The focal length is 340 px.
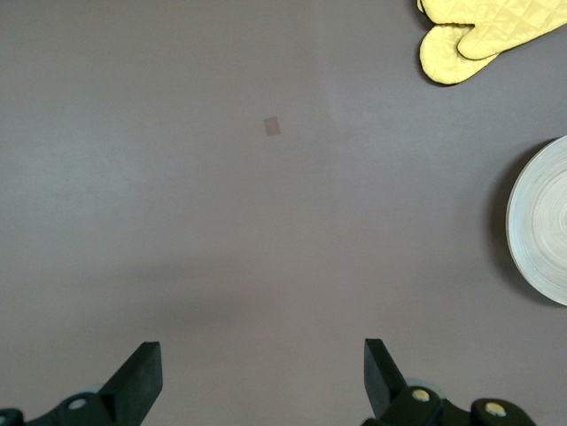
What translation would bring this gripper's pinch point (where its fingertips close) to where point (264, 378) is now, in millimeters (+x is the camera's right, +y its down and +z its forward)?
(-30, 234, 464)

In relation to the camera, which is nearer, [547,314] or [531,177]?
[531,177]

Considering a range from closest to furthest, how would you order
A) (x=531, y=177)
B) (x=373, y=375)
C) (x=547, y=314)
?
(x=373, y=375) → (x=531, y=177) → (x=547, y=314)

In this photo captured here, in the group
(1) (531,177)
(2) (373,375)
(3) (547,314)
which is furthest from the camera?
(3) (547,314)

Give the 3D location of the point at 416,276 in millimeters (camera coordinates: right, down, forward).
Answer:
(231, 105, 606)

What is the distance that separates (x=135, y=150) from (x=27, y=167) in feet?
0.649

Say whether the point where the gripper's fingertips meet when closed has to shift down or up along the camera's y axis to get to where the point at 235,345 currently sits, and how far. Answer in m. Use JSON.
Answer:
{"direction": "down", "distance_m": 0.172}

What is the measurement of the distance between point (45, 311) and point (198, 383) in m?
0.310

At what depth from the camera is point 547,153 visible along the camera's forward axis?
54.8 centimetres

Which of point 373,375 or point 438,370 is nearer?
point 373,375

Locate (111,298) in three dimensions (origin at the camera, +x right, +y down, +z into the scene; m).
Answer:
(-0.317, 0.148, 0.618)

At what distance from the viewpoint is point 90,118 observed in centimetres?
58.9

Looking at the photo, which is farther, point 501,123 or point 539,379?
point 539,379

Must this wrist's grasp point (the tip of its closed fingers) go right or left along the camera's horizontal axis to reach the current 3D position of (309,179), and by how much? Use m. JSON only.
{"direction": "right", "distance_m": 0.050}

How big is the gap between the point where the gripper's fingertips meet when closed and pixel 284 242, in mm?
439

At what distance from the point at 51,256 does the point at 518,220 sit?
81.0cm

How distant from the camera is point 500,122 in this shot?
22.83 inches

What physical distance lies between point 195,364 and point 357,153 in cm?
47.8

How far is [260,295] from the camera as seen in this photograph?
2.008ft

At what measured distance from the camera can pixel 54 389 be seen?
2.089ft

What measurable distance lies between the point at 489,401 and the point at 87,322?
688mm

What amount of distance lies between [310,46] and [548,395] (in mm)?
753

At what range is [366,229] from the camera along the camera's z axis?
1.967ft

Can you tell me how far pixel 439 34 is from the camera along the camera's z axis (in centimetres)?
55.5

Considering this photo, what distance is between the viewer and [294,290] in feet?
2.003

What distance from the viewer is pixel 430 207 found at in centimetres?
59.5

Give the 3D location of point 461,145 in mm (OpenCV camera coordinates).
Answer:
(299, -123, 585)
